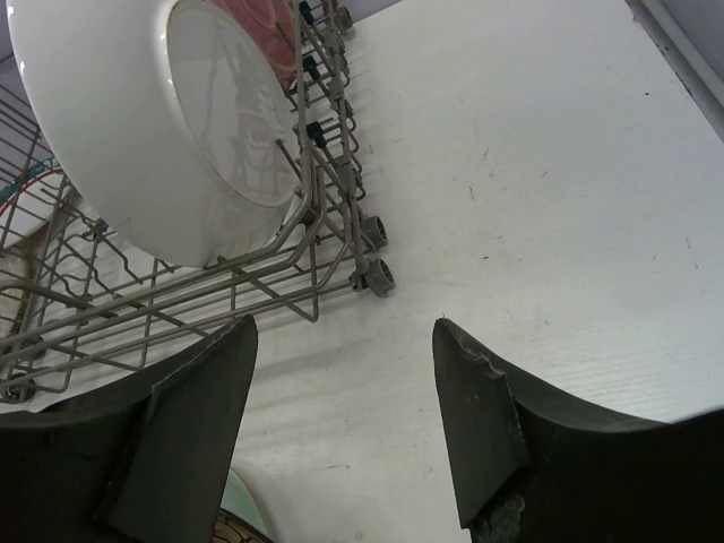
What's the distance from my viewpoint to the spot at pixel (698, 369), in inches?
approx. 11.0 inches
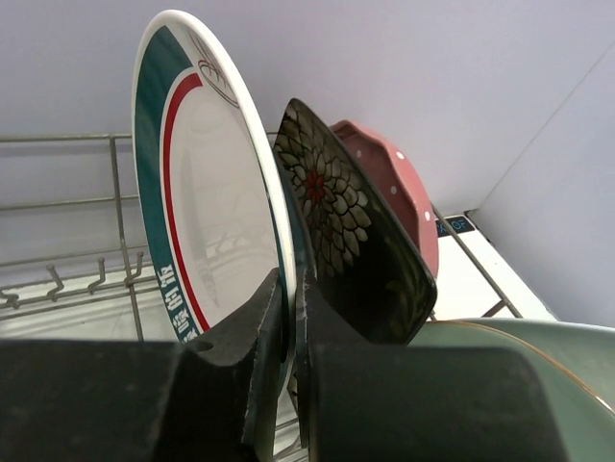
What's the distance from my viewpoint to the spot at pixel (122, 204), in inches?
approx. 14.0 inches
